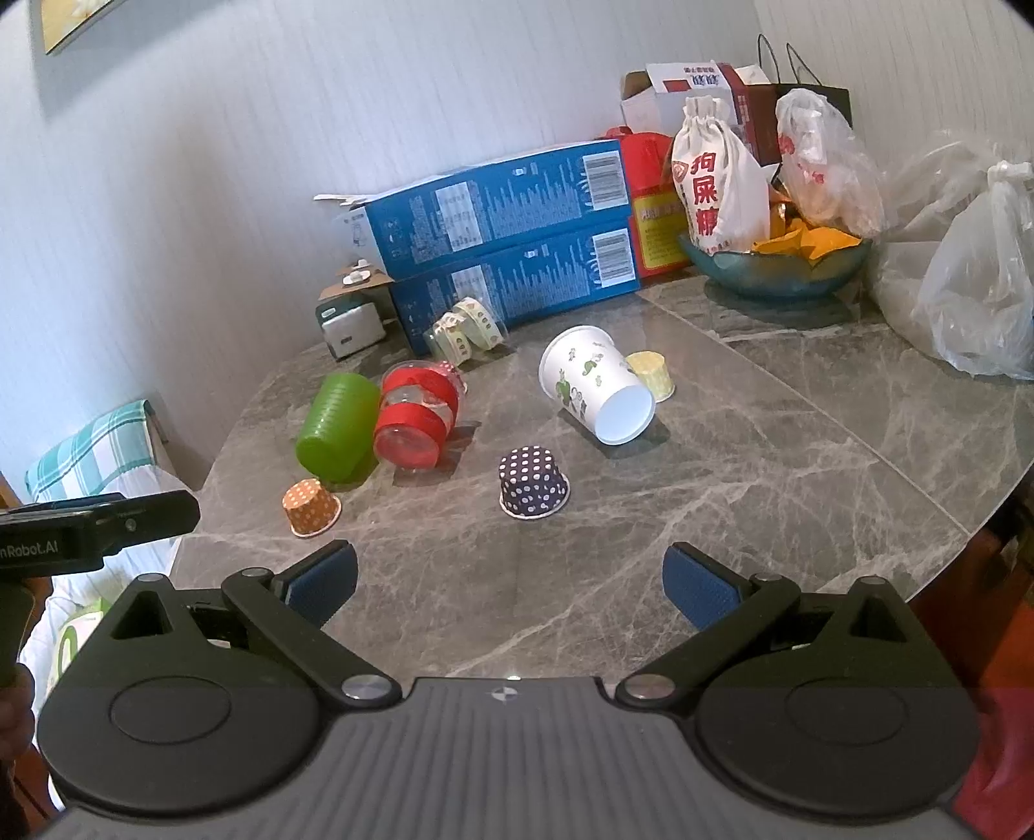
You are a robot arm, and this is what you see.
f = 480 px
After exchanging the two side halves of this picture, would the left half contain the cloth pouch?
yes
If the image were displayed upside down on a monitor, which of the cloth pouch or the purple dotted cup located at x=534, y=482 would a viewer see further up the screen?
the purple dotted cup
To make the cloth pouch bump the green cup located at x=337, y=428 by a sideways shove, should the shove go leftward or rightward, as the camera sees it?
leftward
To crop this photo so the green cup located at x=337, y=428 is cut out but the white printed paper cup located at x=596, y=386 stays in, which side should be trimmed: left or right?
left
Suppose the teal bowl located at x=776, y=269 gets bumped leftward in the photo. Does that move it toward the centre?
yes
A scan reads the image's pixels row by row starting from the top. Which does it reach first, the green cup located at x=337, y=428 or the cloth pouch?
the cloth pouch
